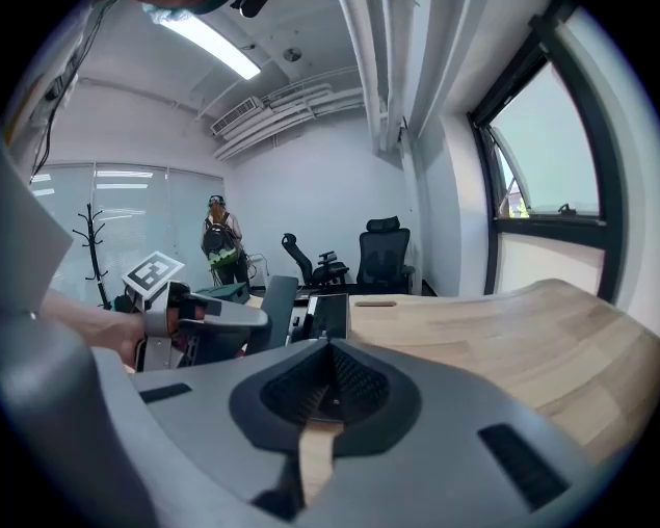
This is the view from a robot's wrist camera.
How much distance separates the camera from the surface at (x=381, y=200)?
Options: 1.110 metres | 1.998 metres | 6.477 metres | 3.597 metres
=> 1.998 metres
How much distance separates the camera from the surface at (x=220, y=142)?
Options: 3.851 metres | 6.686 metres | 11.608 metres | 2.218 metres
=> 2.218 metres
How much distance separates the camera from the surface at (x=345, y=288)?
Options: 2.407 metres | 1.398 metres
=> 1.398 metres
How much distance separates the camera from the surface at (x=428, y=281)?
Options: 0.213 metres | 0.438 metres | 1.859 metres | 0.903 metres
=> 1.859 metres
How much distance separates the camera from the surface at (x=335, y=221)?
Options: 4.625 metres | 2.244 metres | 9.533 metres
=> 2.244 metres
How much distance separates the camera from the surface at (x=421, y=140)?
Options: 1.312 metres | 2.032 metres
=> 1.312 metres
